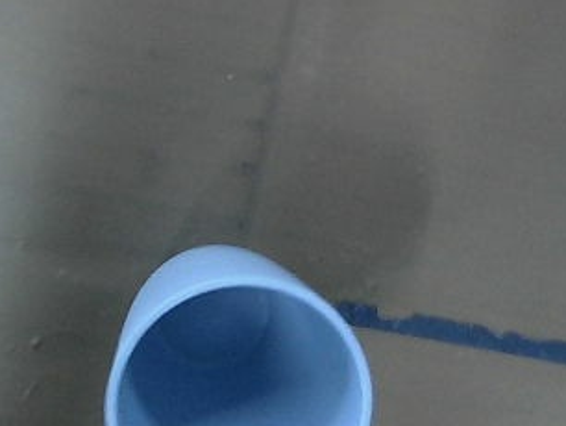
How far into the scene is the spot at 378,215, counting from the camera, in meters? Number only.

0.364

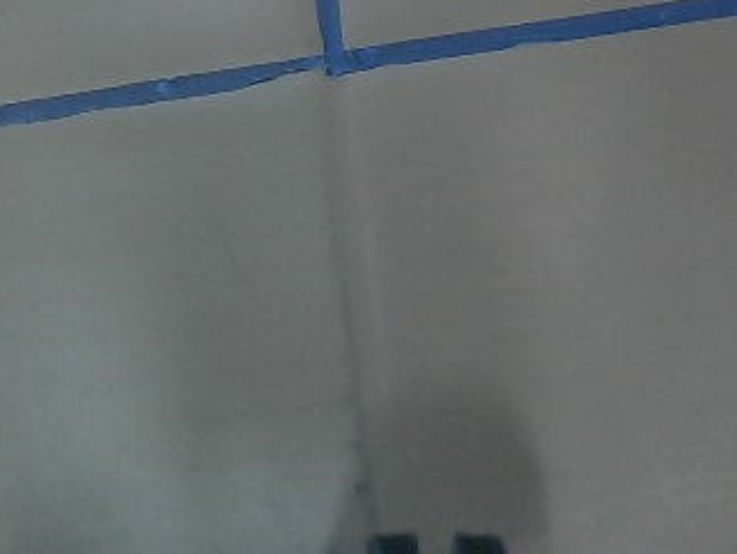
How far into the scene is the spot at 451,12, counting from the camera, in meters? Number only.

0.460

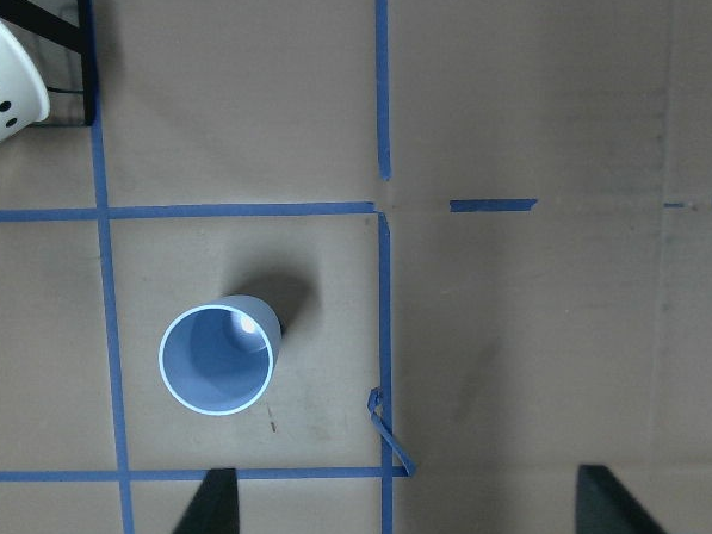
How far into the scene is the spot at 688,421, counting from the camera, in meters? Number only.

0.487

